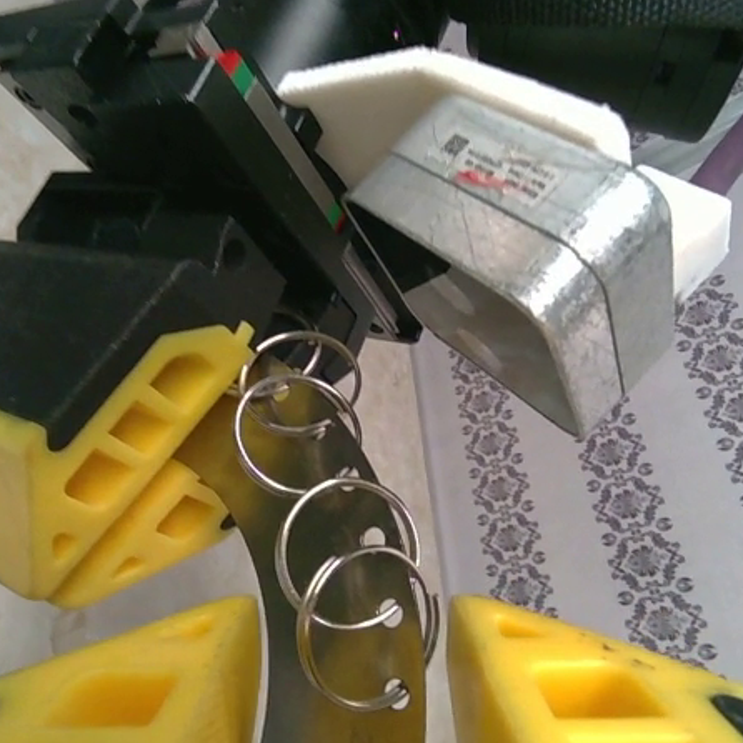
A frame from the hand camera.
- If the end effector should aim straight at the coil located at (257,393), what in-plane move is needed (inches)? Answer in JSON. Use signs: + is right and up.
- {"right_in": -0.7, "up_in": 0.7}
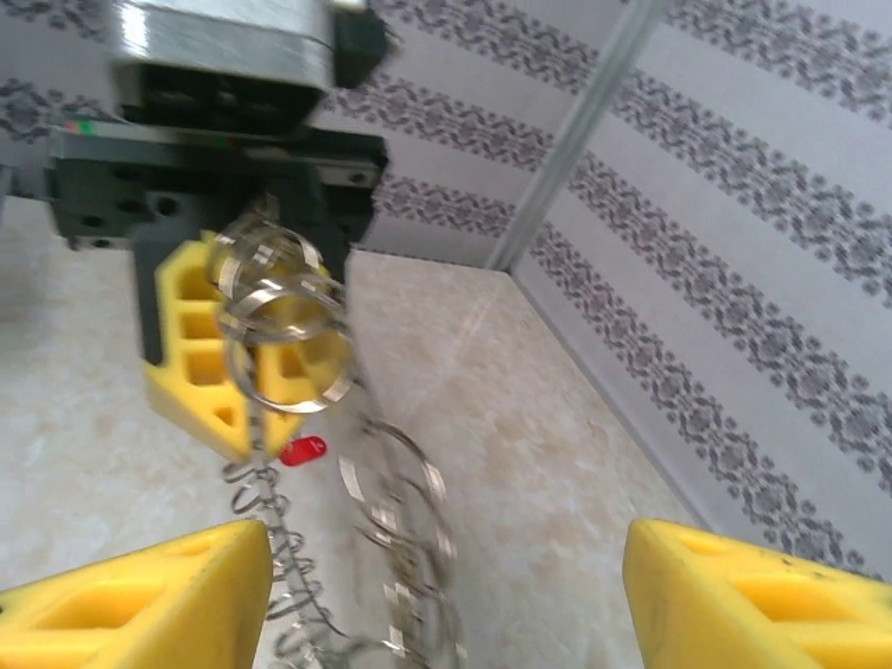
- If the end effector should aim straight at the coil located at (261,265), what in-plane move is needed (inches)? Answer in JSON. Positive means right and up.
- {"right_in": -2.0, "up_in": 1.0}
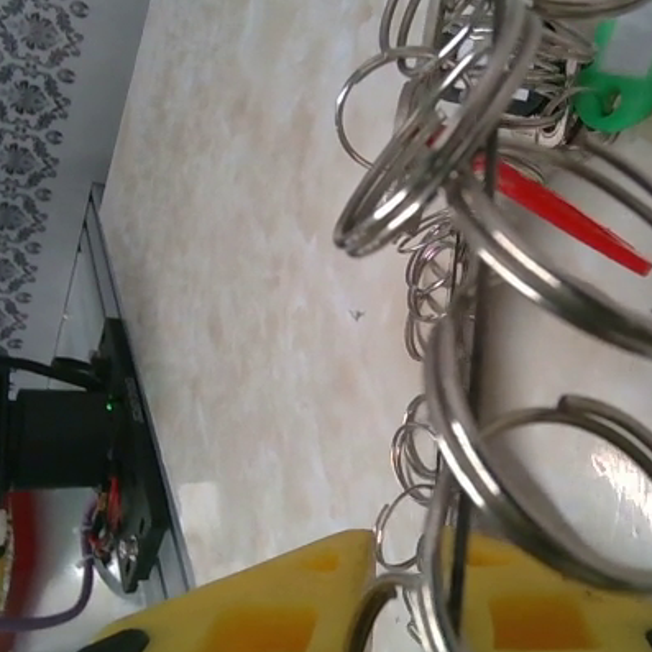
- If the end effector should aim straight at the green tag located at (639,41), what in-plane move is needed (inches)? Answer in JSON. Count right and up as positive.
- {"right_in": 2.0, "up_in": 2.6}
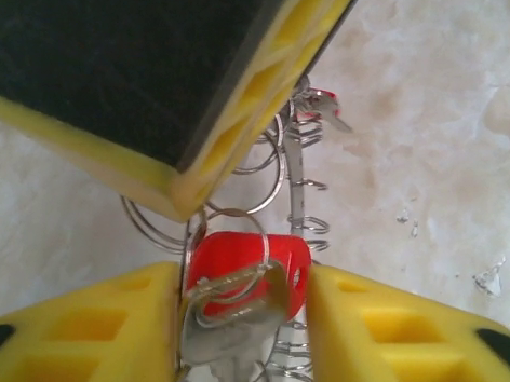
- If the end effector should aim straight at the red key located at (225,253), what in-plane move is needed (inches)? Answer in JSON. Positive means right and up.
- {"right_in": -0.2, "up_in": 0.3}
